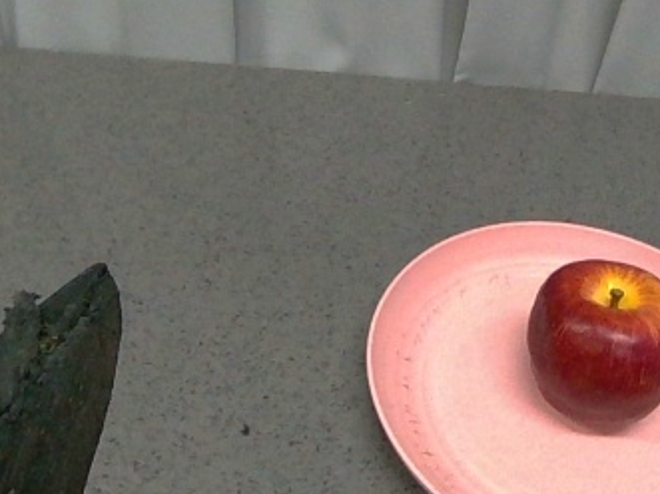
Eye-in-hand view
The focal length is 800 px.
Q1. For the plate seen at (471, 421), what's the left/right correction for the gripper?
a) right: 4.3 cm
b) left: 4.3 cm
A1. a)

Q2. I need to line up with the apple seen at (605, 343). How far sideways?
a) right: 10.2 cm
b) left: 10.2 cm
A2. a)

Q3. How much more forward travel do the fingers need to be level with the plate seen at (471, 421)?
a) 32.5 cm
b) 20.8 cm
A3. b)

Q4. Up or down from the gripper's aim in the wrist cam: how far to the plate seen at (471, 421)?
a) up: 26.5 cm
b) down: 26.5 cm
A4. b)

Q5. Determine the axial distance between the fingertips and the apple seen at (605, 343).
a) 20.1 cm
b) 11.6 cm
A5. a)

